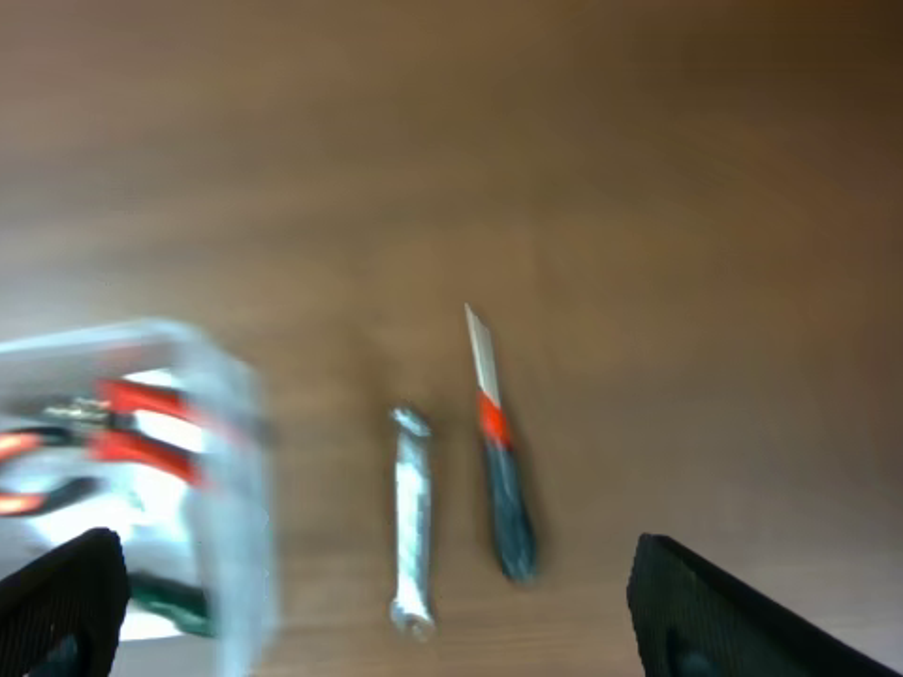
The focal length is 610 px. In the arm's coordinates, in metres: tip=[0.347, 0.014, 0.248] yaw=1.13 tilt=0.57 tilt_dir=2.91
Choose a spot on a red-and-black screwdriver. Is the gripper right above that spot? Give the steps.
Red-and-black screwdriver: at (508, 510)
Going straight down, the gripper lands at: (436, 454)
Offset right in the image ≈ 0.040 m
Offset up in the image ≈ -0.030 m
Image right, in the arm's axes = (cos(yaw), sin(yaw)) = (cos(1.13), sin(1.13)) = (0.427, 0.904)
Image up, in the arm's axes = (-sin(yaw), cos(yaw)) = (-0.904, 0.427)
Move = offset right × image right + offset up × image up = 0.040 × (0.427, 0.904) + (-0.030) × (-0.904, 0.427) = (0.044, 0.023) m
Goal = tip + move = (0.347, 0.014) + (0.044, 0.023) = (0.391, 0.037) m
Length of the move = √(0.044² + 0.023²) = 0.050 m
Lined up (within 0.02 m)? 0.050 ≥ 0.02, so no
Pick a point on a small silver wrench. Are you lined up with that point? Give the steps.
Small silver wrench: at (412, 471)
Going straight down, the gripper lands at: (436, 454)
Offset right in the image ≈ -0.014 m
Offset up in the image ≈ -0.009 m
Image right, in the arm's axes = (cos(yaw), sin(yaw)) = (cos(1.13), sin(1.13)) = (0.427, 0.904)
Image up, in the arm's axes = (-sin(yaw), cos(yaw)) = (-0.904, 0.427)
Move = offset right × image right + offset up × image up = -0.014 × (0.427, 0.904) + (-0.009) × (-0.904, 0.427) = (0.002, -0.016) m
Goal = tip + move = (0.347, 0.014) + (0.002, -0.016) = (0.349, -0.002) m
Length of the move = √(0.002² + (-0.016)²) = 0.016 m
Lined up (within 0.02 m)? 0.016 < 0.02, so yes
